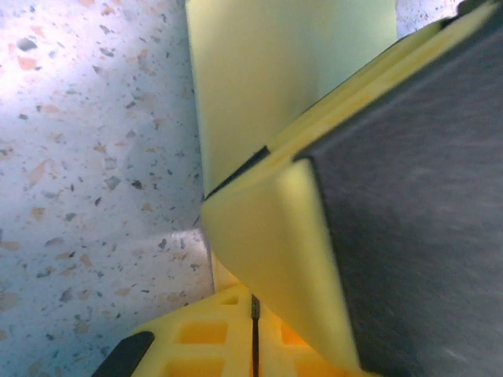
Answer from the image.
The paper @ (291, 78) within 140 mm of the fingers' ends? Yes
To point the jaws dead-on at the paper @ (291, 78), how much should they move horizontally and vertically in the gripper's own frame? 11 mm to the right, 60 mm up
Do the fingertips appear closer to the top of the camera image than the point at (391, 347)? Yes
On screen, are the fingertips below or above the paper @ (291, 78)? Below
